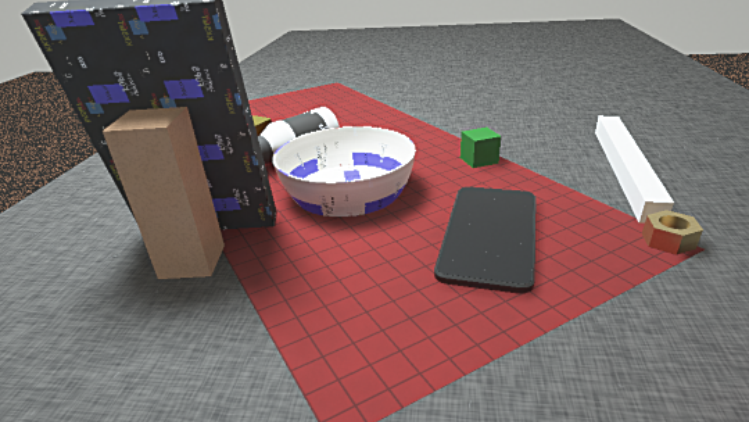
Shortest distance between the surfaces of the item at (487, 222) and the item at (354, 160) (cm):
4.6
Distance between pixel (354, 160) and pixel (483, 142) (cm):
13.4
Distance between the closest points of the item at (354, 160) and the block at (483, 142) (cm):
6.8
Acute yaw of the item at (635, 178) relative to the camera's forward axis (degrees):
13
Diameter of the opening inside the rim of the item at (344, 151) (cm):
12.9
